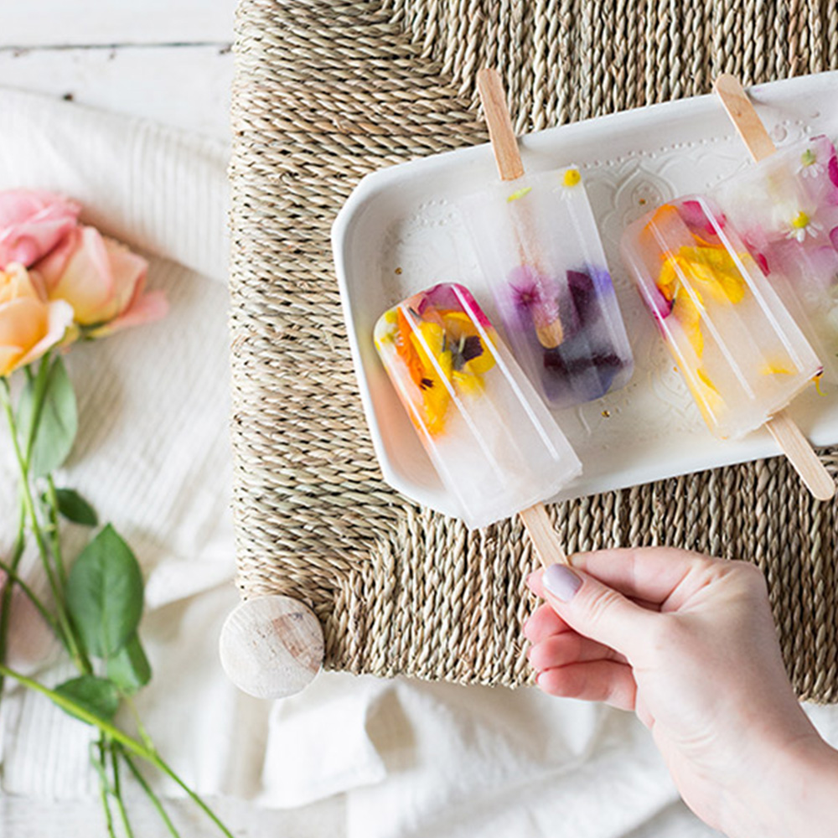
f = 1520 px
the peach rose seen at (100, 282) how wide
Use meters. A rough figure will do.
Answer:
0.04 meters.
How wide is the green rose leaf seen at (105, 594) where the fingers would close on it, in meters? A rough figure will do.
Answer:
0.04 meters.
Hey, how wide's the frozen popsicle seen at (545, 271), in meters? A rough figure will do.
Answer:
0.04 meters.
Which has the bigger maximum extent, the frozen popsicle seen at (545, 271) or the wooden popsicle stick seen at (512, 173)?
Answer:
The frozen popsicle.
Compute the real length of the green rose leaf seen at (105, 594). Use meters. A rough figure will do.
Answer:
0.06 meters.
